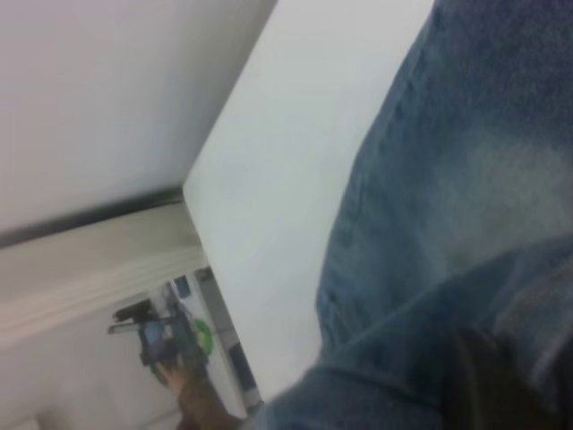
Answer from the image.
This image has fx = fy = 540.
Of the point at x=135, y=156 and the point at x=248, y=45, which one is farther from the camera?
When the point at x=248, y=45 and the point at x=135, y=156 are compared by camera distance, the farther is the point at x=135, y=156.

Distance from camera: which is greater, the point at x=43, y=415 or the point at x=248, y=351?
Of the pair the point at x=43, y=415 and the point at x=248, y=351, the one farther out is the point at x=43, y=415.

Let me know the depth of the point at x=266, y=201.
Relative to the camera, the point at x=266, y=201 sits at a depth of 58.8cm.

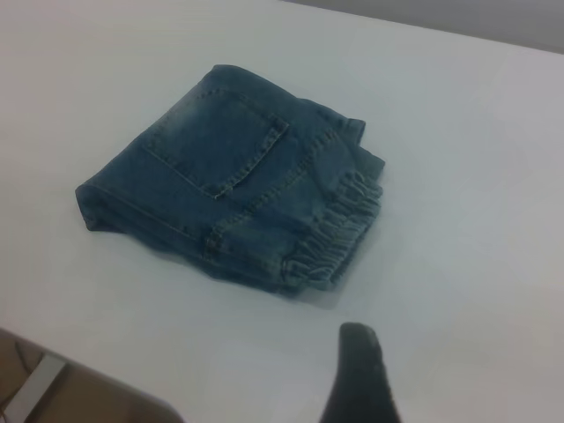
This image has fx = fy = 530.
Of the waistband at x=339, y=234 and the point at x=489, y=125, which one is farther from the camera?
When the point at x=489, y=125 and the waistband at x=339, y=234 are compared by camera distance, the farther is the point at x=489, y=125.

Distance from camera: which is greater, the point at x=72, y=325 or the point at x=54, y=167?
Of the pair the point at x=72, y=325 and the point at x=54, y=167, the one farther out is the point at x=54, y=167.

Let me know the depth of the point at x=344, y=278.
Relative to the camera, the point at x=344, y=278 sits at a depth of 47.6cm.

